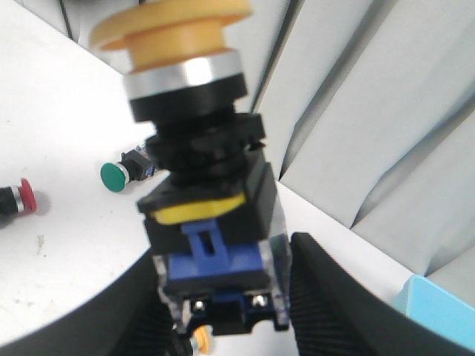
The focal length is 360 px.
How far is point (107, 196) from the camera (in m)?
0.451
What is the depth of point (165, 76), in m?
0.071
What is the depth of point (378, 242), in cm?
52.9
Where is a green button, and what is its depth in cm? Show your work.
Pixel: (113, 176)
Edge pixels: (102, 166), (123, 187)
Apparent size = √((123 − 102)² + (187 − 166)²) = 30 px
Physical size ≈ 3.6 cm
Depth = focal length × physical size ÷ apparent size = 360 × 3.6 ÷ 30 = 43.2 cm
